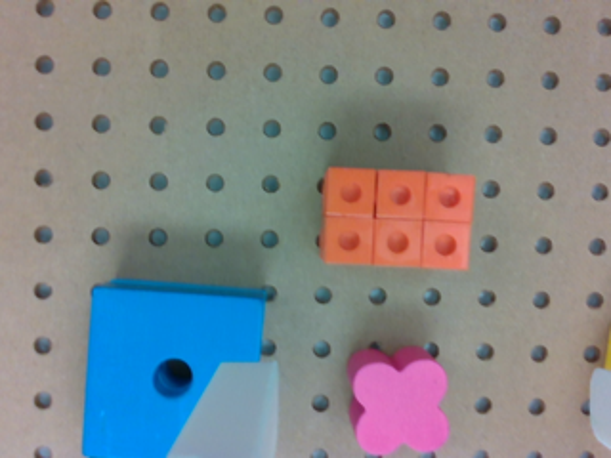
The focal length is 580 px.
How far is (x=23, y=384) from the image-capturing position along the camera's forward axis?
0.262 metres

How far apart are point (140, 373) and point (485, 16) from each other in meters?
0.212

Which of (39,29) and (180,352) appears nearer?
(180,352)

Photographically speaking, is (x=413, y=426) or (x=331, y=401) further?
(x=331, y=401)

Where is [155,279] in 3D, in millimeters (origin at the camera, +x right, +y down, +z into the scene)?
(-67, 23, 262)

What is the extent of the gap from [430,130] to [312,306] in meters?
0.096

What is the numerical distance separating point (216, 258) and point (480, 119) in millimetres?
134

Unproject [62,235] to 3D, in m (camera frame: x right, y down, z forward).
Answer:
(-0.108, 0.003, 0.260)

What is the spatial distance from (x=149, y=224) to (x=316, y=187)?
0.076m

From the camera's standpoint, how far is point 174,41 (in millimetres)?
258

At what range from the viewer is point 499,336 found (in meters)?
0.269

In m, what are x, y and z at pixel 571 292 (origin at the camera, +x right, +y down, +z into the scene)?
(0.121, 0.030, 0.269)

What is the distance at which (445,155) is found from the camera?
264 millimetres

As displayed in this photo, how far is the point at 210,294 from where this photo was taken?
0.238 metres

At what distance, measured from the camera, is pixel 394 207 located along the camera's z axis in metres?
0.226

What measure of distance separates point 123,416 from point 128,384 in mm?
13

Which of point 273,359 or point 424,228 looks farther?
point 273,359

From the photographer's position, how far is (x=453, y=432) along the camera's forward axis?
0.270 meters

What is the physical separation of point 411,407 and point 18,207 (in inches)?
7.46

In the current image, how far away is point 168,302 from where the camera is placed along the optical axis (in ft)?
0.764

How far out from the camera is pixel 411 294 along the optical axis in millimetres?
266
